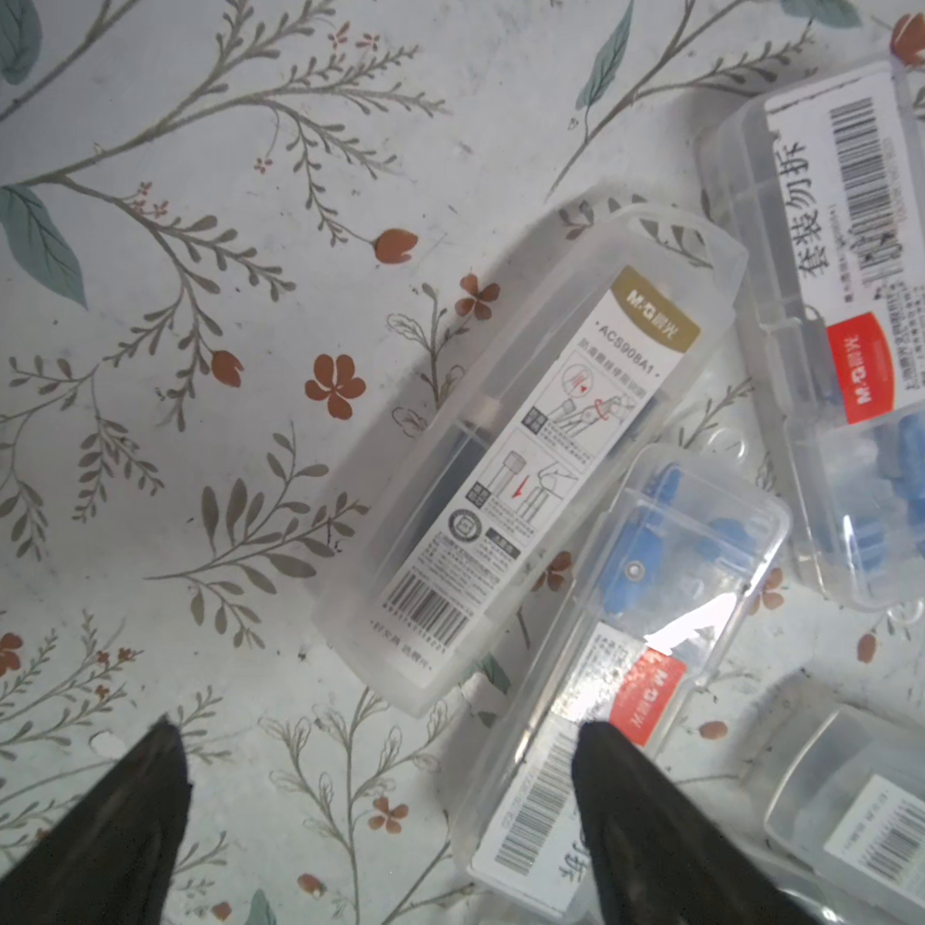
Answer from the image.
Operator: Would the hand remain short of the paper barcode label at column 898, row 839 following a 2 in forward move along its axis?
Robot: No.
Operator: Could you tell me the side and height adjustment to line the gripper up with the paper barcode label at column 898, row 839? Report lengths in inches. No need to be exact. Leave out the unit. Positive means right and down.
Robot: +5, +2
